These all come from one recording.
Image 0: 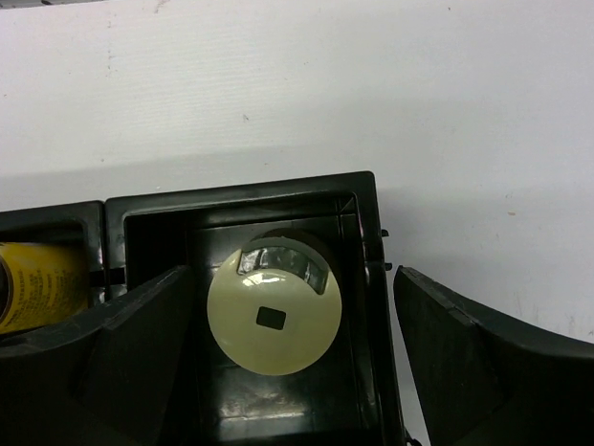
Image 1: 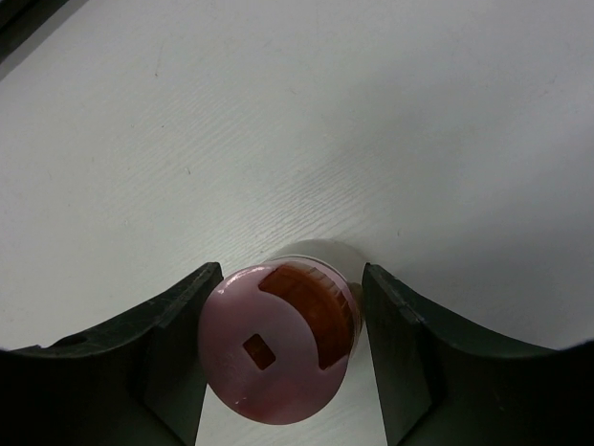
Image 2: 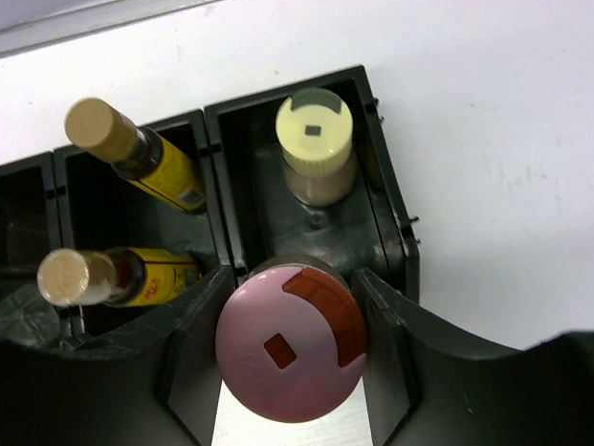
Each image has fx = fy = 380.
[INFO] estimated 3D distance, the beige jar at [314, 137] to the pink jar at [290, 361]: 14.9 centimeters.
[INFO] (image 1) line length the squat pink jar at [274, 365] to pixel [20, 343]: 23.3 centimeters.
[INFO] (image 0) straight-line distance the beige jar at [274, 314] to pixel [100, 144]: 19.2 centimeters.
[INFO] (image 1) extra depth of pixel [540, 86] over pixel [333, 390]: 7.9 centimeters.
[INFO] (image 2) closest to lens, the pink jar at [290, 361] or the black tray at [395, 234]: The pink jar.
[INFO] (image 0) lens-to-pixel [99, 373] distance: 8.1 centimeters.
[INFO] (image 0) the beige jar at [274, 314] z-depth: 12.9 centimeters.
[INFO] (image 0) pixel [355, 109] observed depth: 24.7 centimeters.
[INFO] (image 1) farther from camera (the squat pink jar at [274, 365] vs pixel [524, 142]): Pixel [524, 142].
